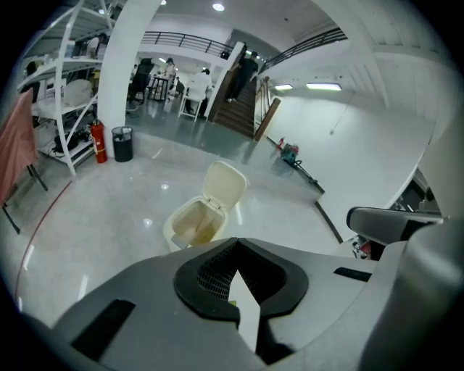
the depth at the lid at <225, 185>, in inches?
around 19 in

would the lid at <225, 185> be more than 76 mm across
yes

